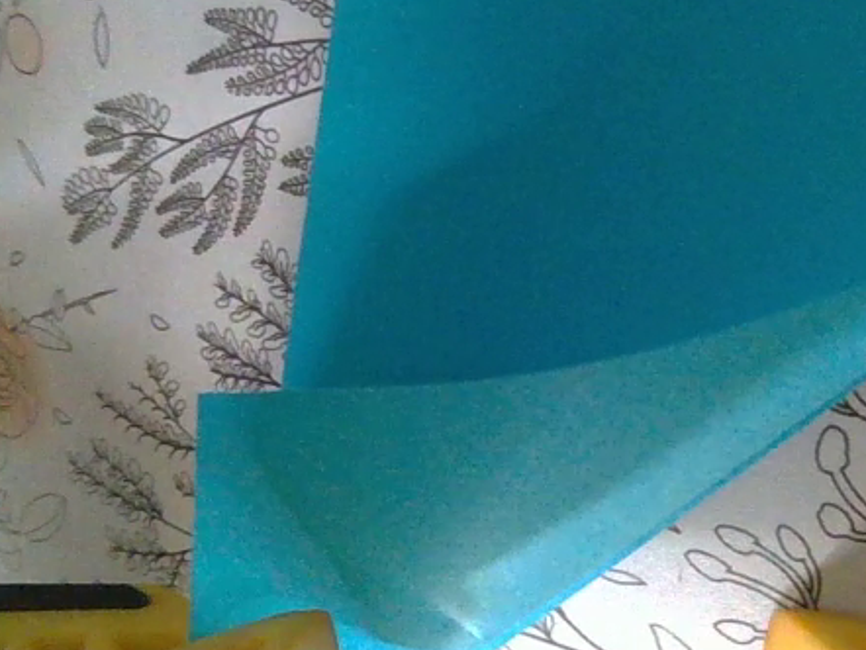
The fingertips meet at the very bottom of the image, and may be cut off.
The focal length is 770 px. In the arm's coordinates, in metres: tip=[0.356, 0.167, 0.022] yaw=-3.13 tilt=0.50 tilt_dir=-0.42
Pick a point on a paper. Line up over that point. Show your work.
Paper: pixel (674, 153)
Going straight down, the gripper lands at: (591, 602)
Offset right in the picture ≈ 0.012 m
Offset up in the picture ≈ 0.057 m
Picture right, in the arm's axes = (cos(yaw), sin(yaw)) = (cos(-3.13), sin(-3.13)) = (-1.000, -0.012)
Picture up, in the arm's axes = (-sin(yaw), cos(yaw)) = (0.012, -1.000)
Move = offset right × picture right + offset up × picture up = 0.012 × (-1.000, -0.012) + 0.057 × (0.012, -1.000) = (-0.011, -0.057) m
New position = tip + move = (0.356, 0.167) + (-0.011, -0.057) = (0.345, 0.110) m
Distance to move = √((-0.011)² + (-0.057)²) = 0.058 m
Lined up to begin with (within 0.02 m)? 0.058 ≥ 0.02, so no
